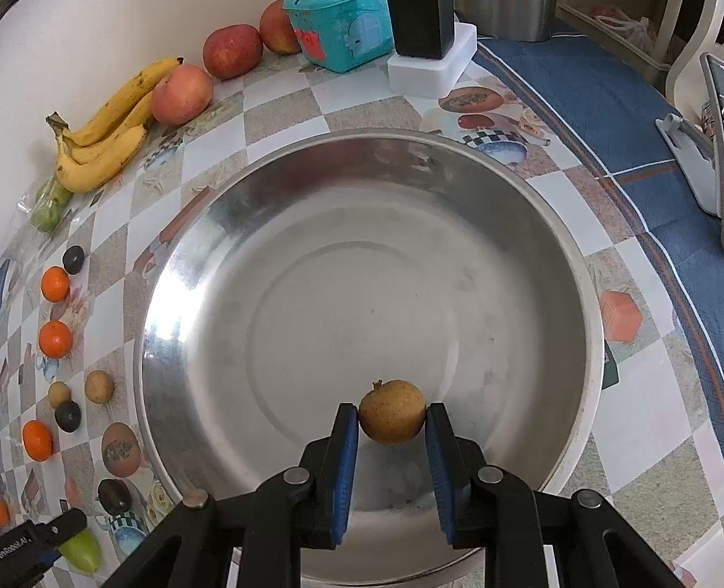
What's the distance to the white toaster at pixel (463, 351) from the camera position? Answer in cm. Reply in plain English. I can't see the white toaster here.
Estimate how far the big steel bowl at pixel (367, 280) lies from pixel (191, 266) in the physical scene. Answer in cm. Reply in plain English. The estimated distance from the big steel bowl at pixel (367, 280) to pixel (191, 266) is 10.9 centimeters.
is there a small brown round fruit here Yes
